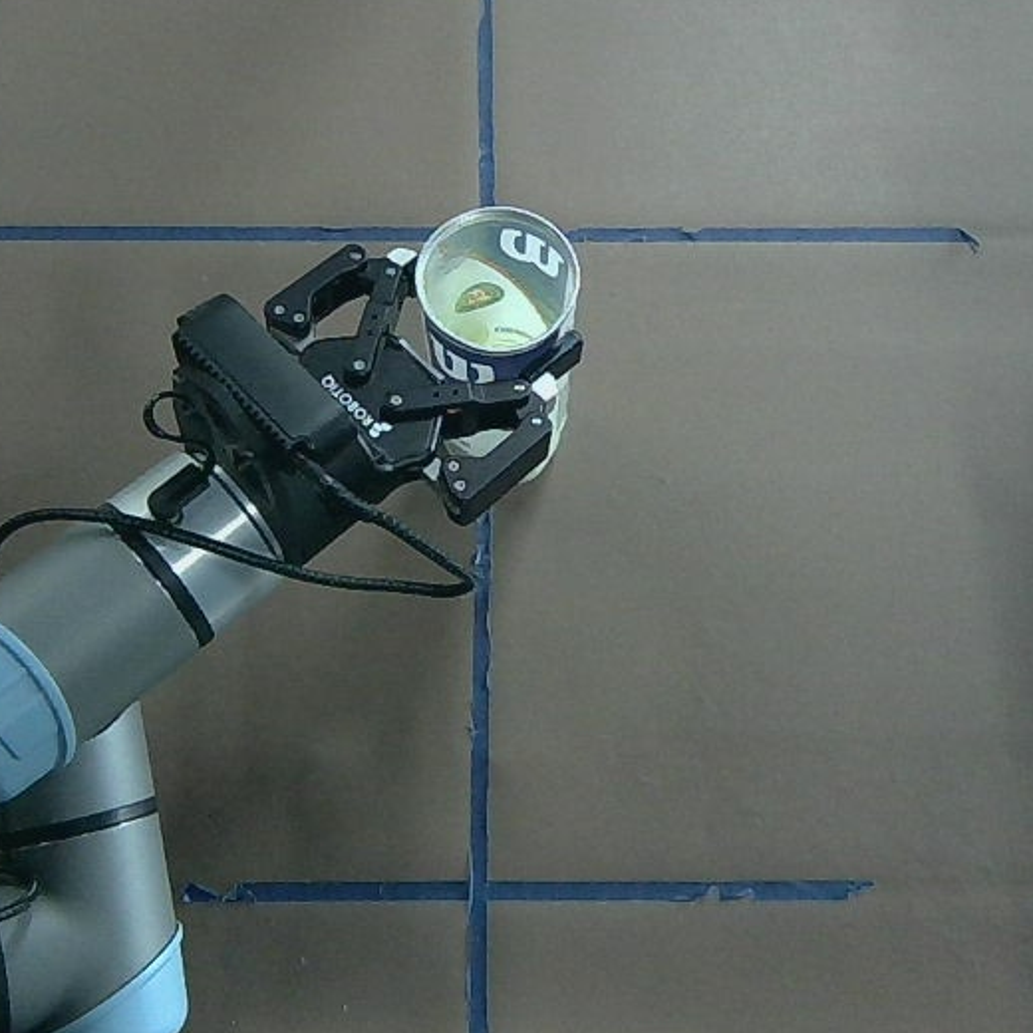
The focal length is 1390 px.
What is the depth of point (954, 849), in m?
0.766
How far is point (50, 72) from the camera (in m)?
0.935
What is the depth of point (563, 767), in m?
0.781
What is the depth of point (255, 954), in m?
0.744
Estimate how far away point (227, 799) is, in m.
0.769
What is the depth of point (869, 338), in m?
0.874
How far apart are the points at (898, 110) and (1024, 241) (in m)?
0.122
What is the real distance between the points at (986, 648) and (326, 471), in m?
0.423
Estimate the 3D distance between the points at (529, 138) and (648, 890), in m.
0.477
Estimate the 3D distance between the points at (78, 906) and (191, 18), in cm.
59.0
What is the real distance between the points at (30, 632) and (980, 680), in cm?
52.6
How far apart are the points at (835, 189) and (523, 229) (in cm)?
31.2
